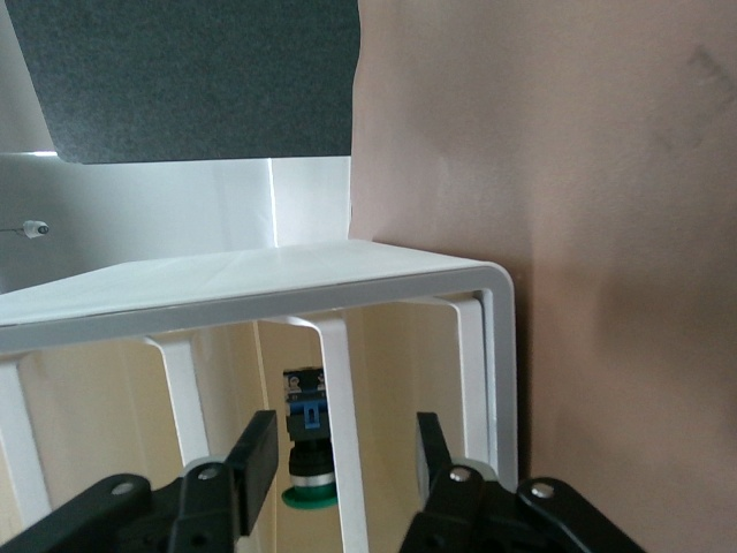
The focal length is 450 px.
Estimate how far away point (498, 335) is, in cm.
21.4
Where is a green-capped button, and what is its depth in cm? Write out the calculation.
Location: (308, 445)
Endpoints: (309, 368), (309, 509)
Size in the image = 509 − 368 = 141 px
Actual size ≈ 7.8 cm
Depth = focal length × actual size ÷ size in the image = 450 × 7.8 ÷ 141 = 24.9 cm
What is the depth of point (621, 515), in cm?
16.3
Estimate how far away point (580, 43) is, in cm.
16.4
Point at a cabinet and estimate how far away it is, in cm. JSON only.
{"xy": [230, 289], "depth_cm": 20.0}
